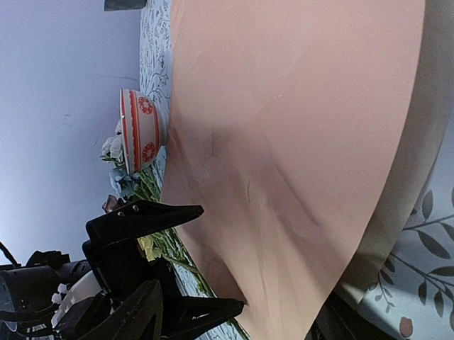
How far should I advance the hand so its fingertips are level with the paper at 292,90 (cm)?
4.1 centimetres
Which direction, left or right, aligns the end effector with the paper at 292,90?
right
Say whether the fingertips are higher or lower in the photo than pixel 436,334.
higher
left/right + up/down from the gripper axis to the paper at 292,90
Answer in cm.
right by 2.6 centimetres; up by 7.6 centimetres
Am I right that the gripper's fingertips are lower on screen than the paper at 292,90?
yes
